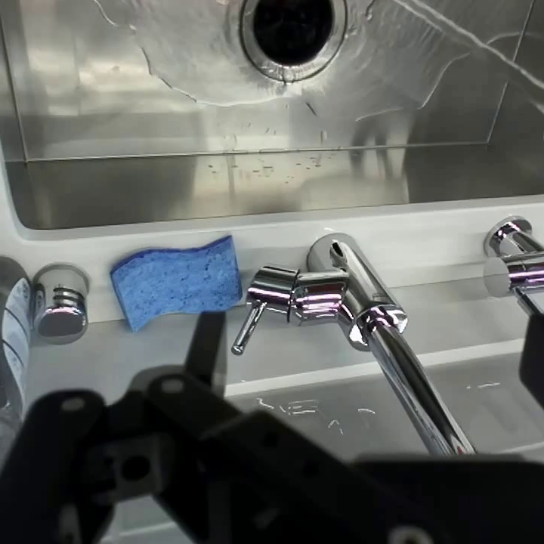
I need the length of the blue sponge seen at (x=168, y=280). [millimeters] 106 mm
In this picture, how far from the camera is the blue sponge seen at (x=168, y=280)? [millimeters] 484 mm
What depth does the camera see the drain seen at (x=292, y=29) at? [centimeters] 58.2 cm
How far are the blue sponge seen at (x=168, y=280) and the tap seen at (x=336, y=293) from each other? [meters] 0.146 m
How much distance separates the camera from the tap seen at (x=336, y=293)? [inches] 18.4 in
